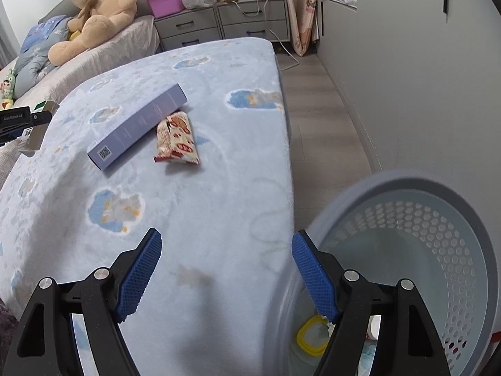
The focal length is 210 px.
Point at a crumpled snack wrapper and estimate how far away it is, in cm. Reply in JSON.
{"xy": [177, 139], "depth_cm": 21.0}
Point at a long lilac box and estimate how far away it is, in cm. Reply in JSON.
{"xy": [139, 122], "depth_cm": 24.4}
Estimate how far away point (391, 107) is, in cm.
48.3
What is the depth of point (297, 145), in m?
0.819
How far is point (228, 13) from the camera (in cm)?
109.9
